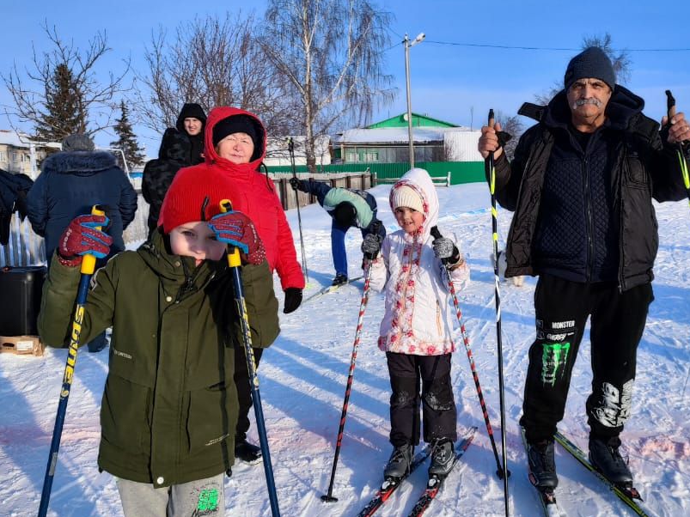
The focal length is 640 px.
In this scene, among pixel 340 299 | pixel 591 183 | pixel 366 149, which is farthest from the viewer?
pixel 366 149

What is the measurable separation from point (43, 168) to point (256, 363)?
3.93 m

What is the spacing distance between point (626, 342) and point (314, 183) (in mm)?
5142

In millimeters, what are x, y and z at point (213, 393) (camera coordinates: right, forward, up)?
(-461, 2371, -480)

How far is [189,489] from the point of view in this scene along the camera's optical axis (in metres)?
2.33

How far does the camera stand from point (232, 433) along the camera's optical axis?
2499 millimetres

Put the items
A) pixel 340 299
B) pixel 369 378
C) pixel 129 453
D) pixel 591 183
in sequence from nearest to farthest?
pixel 129 453 → pixel 591 183 → pixel 369 378 → pixel 340 299

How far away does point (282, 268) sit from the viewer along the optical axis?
3.46 m

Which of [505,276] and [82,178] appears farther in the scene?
[82,178]

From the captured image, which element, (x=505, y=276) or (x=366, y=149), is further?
(x=366, y=149)

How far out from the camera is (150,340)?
2311mm

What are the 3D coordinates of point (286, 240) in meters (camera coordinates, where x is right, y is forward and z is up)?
(-0.31, 3.54, 0.10)

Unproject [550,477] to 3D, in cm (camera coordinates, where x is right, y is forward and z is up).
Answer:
(105, 323, -112)

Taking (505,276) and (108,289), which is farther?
(505,276)

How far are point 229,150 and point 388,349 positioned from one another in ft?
4.49

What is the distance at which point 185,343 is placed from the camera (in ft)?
7.64

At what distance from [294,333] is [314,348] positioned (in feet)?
2.07

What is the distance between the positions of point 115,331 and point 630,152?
247cm

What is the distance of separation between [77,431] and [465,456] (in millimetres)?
2616

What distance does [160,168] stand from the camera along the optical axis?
5580 mm

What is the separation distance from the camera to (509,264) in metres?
3.29

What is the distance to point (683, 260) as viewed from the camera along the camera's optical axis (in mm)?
9763

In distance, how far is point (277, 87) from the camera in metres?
23.7
